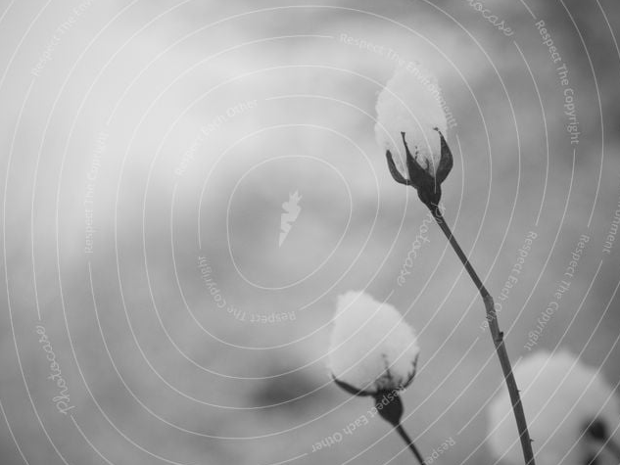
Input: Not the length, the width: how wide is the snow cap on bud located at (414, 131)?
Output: 25 mm
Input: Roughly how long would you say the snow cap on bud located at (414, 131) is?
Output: 50 mm
